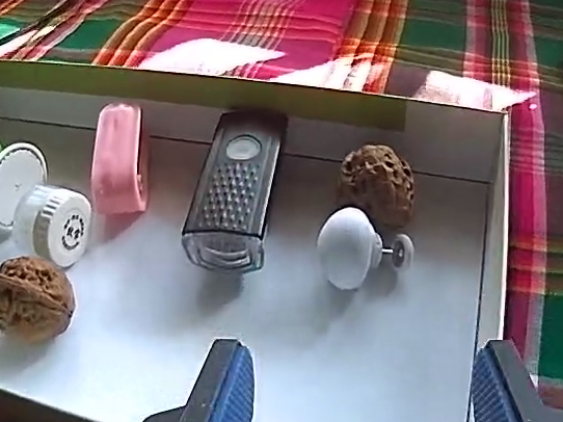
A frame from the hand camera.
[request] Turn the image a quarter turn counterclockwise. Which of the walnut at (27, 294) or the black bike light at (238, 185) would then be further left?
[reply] the black bike light
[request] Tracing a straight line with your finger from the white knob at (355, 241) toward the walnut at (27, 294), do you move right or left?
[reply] left
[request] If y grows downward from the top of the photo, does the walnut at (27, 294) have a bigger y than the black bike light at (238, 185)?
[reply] yes
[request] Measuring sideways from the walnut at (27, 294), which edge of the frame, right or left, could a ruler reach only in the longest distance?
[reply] right
